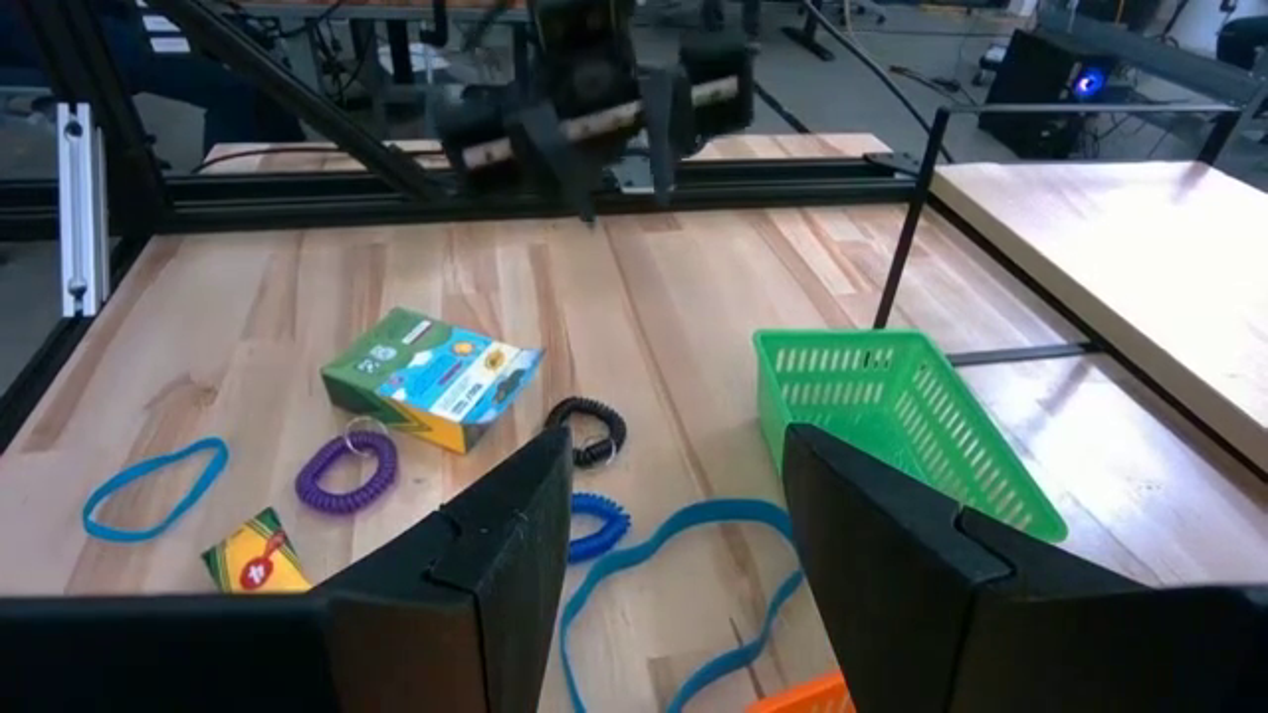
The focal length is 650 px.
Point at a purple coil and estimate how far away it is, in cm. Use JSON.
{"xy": [341, 504], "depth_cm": 33.1}
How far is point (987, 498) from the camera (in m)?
0.330
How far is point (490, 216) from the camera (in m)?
0.579
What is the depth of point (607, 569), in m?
0.318
